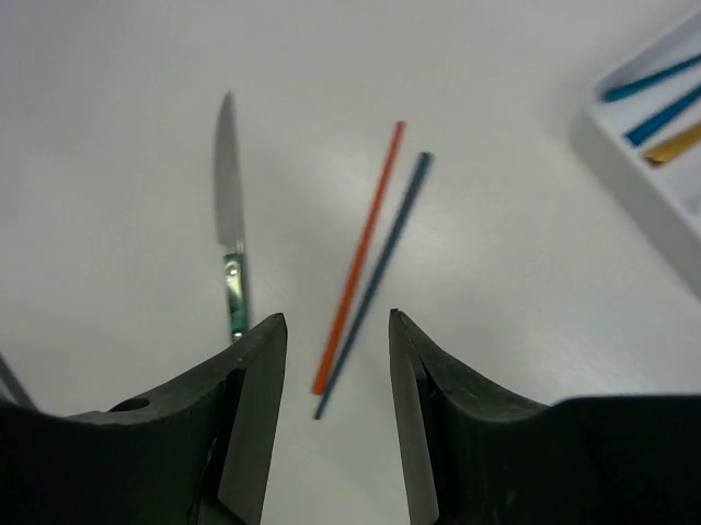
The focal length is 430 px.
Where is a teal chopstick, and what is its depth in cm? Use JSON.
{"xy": [375, 276], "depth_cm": 28.3}
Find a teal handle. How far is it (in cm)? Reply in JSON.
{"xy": [236, 295], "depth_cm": 30.1}
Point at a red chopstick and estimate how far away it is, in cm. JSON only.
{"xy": [357, 257], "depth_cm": 28.6}
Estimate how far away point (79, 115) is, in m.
0.34
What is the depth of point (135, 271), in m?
0.32
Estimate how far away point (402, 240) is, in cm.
28.1
